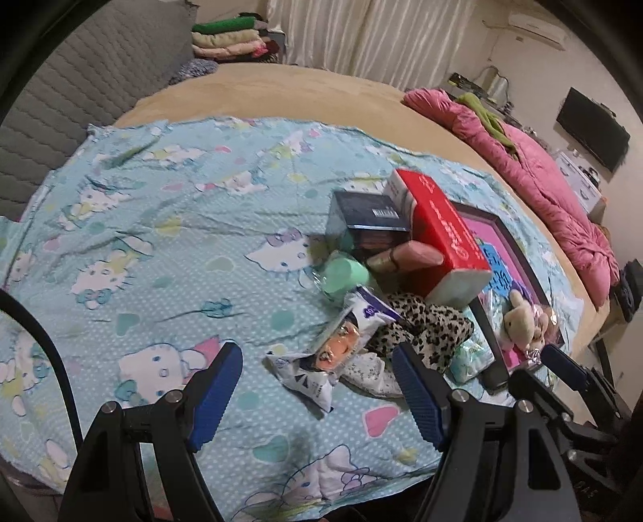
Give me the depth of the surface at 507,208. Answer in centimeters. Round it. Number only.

51

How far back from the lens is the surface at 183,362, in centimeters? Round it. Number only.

18

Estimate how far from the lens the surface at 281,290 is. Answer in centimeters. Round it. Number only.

24

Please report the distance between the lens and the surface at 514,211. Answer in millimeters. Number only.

499

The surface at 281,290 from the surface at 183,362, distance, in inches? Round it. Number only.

5

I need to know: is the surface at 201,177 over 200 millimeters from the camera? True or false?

True

